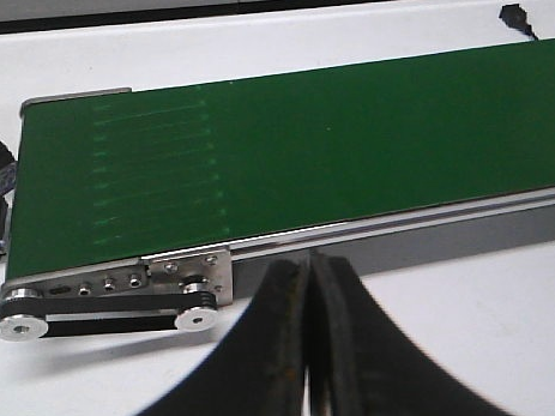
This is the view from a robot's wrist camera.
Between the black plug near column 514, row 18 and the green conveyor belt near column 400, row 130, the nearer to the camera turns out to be the green conveyor belt.
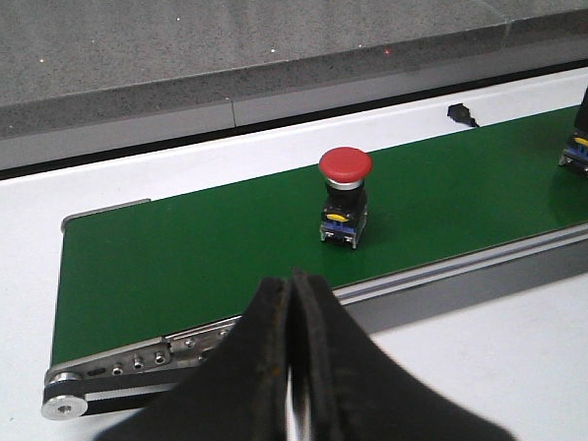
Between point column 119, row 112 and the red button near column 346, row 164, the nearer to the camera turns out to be the red button near column 346, row 164.
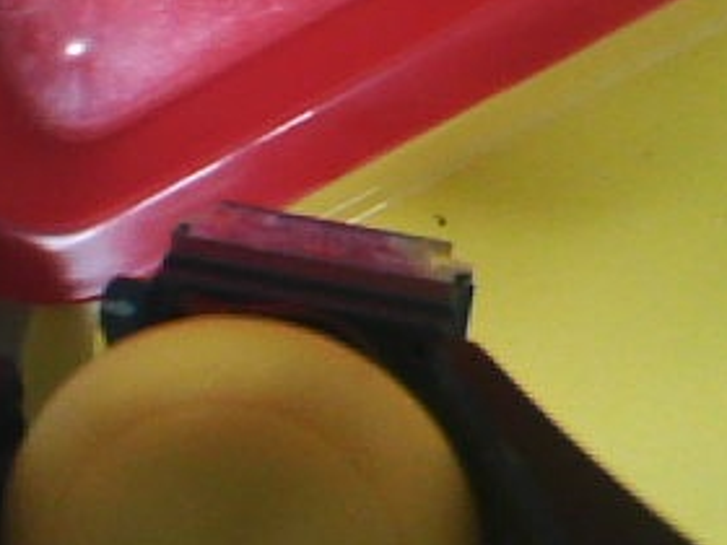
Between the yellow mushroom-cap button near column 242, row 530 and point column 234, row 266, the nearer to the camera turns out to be the yellow mushroom-cap button near column 242, row 530.
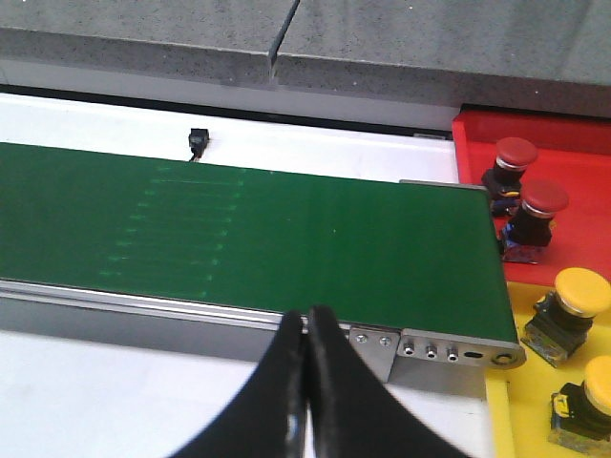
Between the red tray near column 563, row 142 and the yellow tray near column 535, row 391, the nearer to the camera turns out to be the yellow tray.
